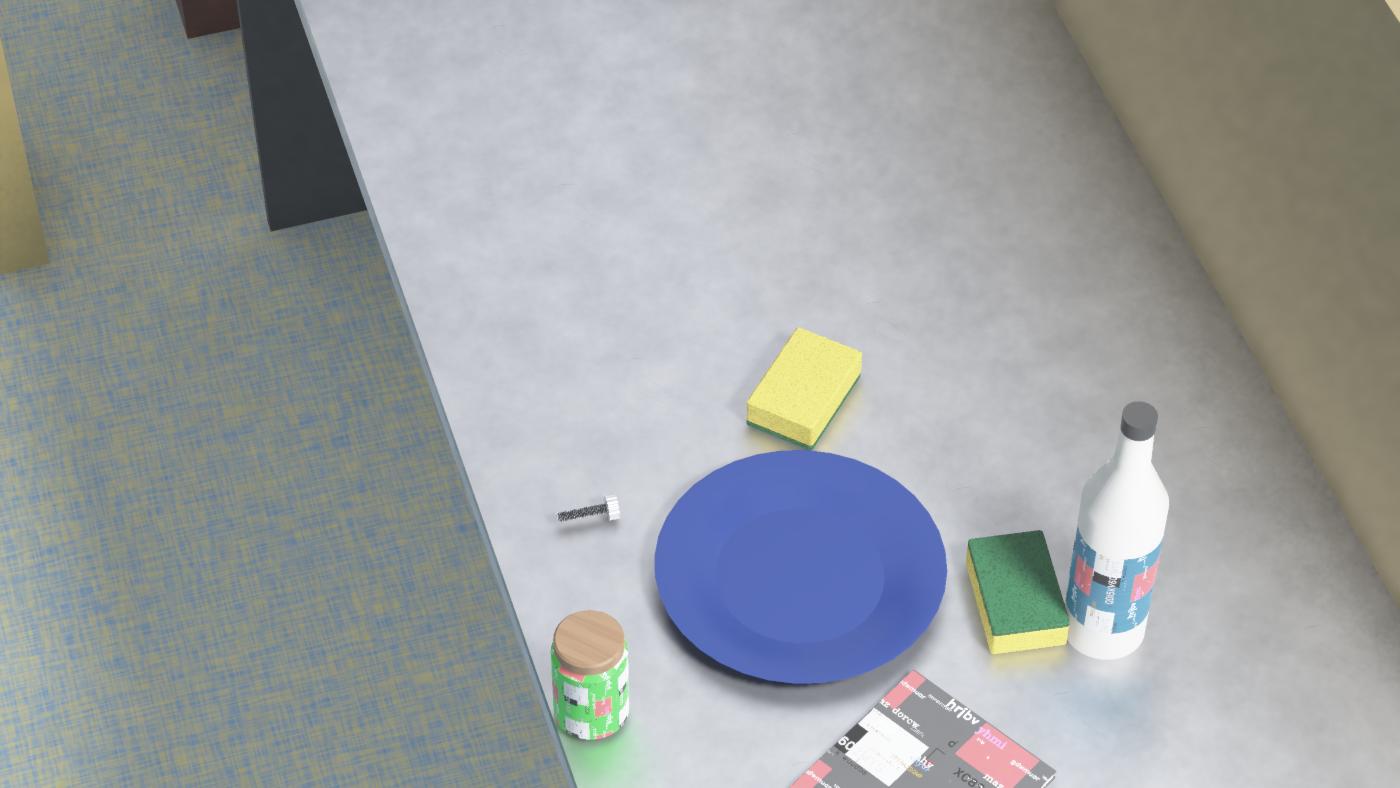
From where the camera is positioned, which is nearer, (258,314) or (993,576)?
(993,576)

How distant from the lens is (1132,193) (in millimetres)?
3294

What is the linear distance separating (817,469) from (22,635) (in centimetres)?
129.8

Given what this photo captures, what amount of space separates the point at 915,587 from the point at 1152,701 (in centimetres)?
23.9

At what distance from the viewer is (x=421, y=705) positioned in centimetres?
384.4

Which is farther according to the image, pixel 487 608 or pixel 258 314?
pixel 258 314

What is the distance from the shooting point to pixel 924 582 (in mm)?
2950

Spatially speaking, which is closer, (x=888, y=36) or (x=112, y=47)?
(x=888, y=36)

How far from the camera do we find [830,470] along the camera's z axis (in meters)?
3.034

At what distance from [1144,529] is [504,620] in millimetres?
1320

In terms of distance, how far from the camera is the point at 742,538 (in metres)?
2.997

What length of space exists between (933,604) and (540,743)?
0.995 metres

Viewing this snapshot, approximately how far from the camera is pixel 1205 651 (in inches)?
115.03

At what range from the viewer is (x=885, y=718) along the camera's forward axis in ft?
9.382

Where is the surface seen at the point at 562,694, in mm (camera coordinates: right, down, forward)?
(-120, 263, 2812)

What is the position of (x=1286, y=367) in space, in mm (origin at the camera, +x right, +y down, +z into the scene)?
(562, -25, 3080)

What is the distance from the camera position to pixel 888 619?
9.615 feet
